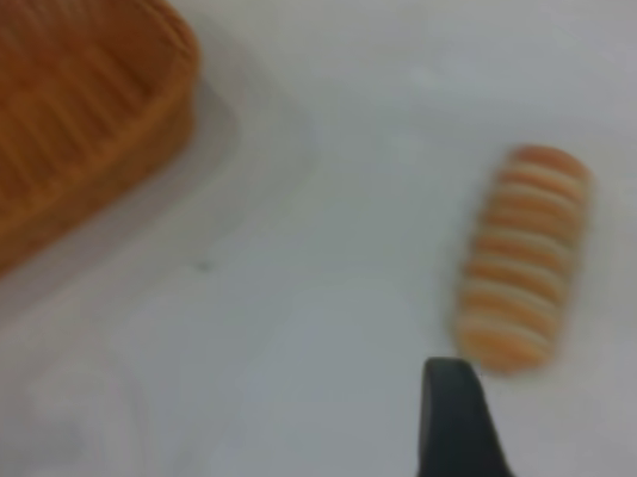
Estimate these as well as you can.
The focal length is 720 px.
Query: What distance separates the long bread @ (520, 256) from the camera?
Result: 409 millimeters
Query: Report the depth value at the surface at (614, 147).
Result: 483 millimeters
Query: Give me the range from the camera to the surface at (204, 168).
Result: 517 millimeters
